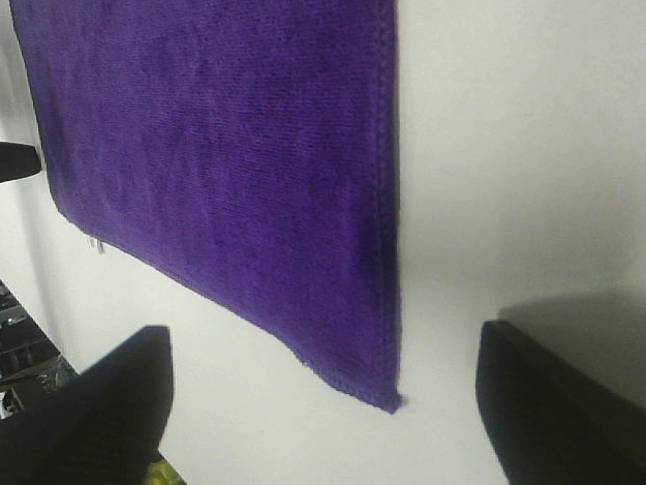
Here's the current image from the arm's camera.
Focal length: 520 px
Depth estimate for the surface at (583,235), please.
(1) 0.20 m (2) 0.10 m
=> 2
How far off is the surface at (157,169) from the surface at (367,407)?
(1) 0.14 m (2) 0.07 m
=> 1
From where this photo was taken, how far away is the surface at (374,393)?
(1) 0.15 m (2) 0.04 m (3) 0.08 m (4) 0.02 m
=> 1
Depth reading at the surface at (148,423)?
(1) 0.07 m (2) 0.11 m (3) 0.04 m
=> 2
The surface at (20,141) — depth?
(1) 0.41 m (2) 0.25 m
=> 1
